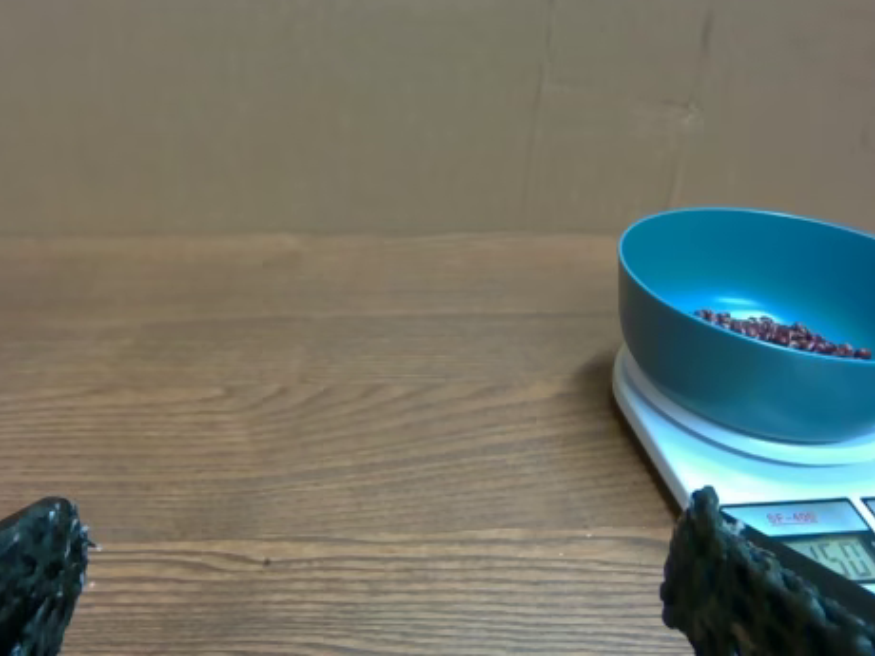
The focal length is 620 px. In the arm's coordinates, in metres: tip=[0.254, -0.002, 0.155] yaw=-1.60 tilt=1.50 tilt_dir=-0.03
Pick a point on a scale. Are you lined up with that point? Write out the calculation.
Scale: at (841, 514)
Going straight down, the gripper lands: below the picture
Offset right in the picture ≈ 0.210 m
Offset up in the picture ≈ 0.130 m
Picture right, in the arm's axes = (cos(yaw), sin(yaw)) = (cos(-1.60), sin(-1.60)) = (-0.029, -1.000)
Picture up, in the arm's axes = (-sin(yaw), cos(yaw)) = (1.000, -0.029)
Move = offset right × picture right + offset up × picture up = 0.210 × (-0.029, -1.000) + 0.130 × (1.000, -0.029) = (0.124, -0.214) m
Goal = tip + move = (0.254, -0.002) + (0.124, -0.214) = (0.378, -0.216) m
Length of the move = √(0.124² + (-0.214)²) = 0.247 m
Lined up (within 0.02 m)? 0.247 ≥ 0.02, so no
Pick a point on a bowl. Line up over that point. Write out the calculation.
Bowl: at (801, 324)
Going straight down, the gripper lands: below the picture
Offset right in the picture ≈ 0.256 m
Offset up in the picture ≈ 0.256 m
Picture right, in the arm's axes = (cos(yaw), sin(yaw)) = (cos(-1.60), sin(-1.60)) = (-0.029, -1.000)
Picture up, in the arm's axes = (-sin(yaw), cos(yaw)) = (1.000, -0.029)
Move = offset right × picture right + offset up × picture up = 0.256 × (-0.029, -1.000) + 0.256 × (1.000, -0.029) = (0.249, -0.263) m
Goal = tip + move = (0.254, -0.002) + (0.249, -0.263) = (0.503, -0.265) m
Length of the move = √(0.249² + (-0.263)²) = 0.362 m
Lined up before the move (within 0.02 m)? 0.362 ≥ 0.02, so no
